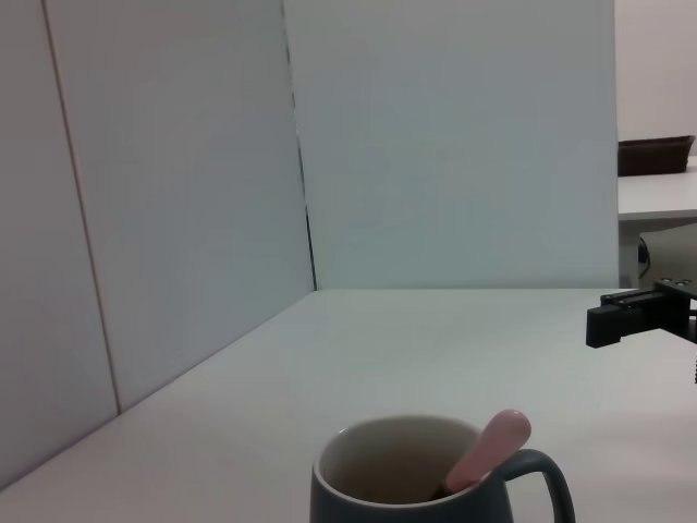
Guess how far the handle at (490,449) is from the lens.
(A) 0.27m
(B) 1.08m
(C) 0.54m
(D) 0.13m
Answer: A
Guess how far the spot at pixel (306,63) is from the lens.
(A) 0.86m
(B) 0.60m
Answer: A
Guess how far the spot at pixel (394,73) is from the lens.
(A) 1.84m
(B) 0.83m
(C) 2.75m
(D) 1.24m
Answer: B
Guess how far the spot at pixel (402,230) is from the lens.
(A) 1.87m
(B) 0.41m
(C) 0.88m
(D) 0.19m
Answer: C
Guess how far the spot at pixel (659,90) is from the lens.
(A) 2.26m
(B) 4.04m
Answer: A
